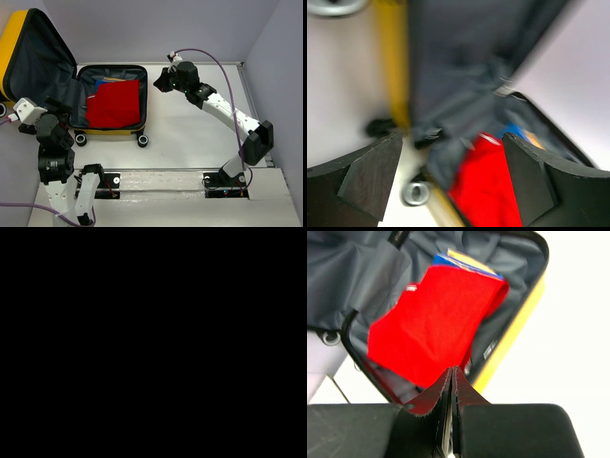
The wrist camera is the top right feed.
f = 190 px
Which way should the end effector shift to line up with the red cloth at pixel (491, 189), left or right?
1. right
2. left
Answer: 1
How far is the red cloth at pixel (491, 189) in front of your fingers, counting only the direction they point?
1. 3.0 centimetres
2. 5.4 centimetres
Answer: 2
